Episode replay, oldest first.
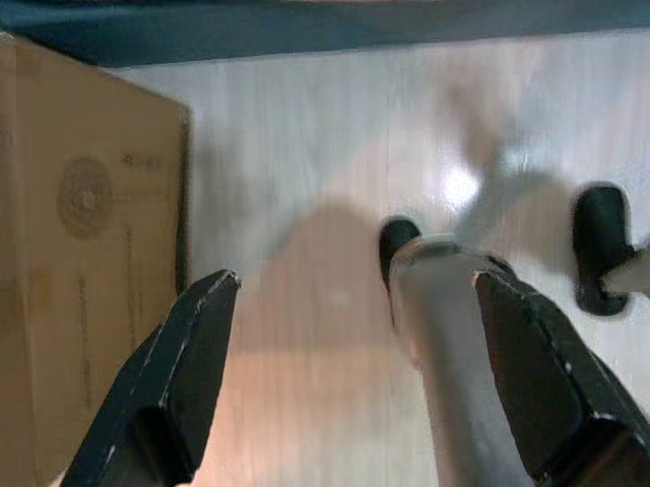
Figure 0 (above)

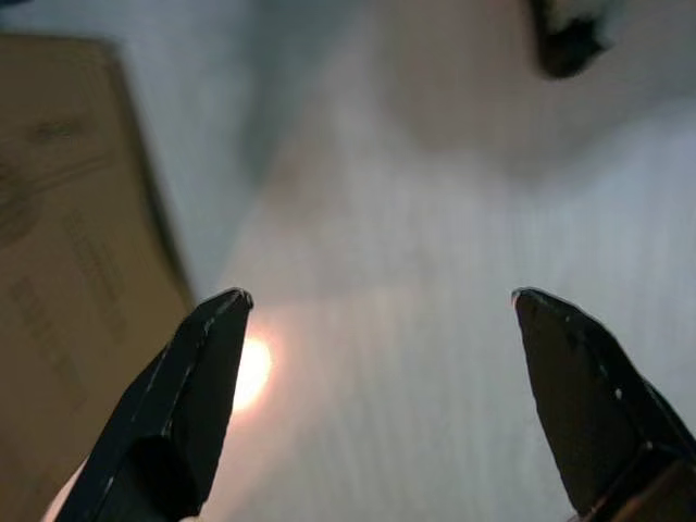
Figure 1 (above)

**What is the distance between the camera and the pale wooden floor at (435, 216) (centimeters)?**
It's about 57.1 cm away.

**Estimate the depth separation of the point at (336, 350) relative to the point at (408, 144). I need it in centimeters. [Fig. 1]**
I'd say 15.5 cm.

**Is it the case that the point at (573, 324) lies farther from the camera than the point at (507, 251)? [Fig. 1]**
no

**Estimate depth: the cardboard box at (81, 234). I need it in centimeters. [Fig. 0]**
Roughly 39.9 cm.

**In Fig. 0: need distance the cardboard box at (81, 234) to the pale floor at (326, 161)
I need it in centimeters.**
They're about 34.0 cm apart.

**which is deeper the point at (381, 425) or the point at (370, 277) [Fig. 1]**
I'd go with the point at (381, 425).

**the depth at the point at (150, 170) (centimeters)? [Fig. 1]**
Its depth is about 59.7 cm.

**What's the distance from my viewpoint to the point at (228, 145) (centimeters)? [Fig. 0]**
Roughly 62.8 cm.

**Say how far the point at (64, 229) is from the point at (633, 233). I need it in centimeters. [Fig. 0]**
I'd say 71.2 cm.

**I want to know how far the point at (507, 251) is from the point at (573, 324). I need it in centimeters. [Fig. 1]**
Best guess: 51.4 cm.

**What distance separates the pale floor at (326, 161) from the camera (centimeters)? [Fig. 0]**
I'd say 61.6 cm.

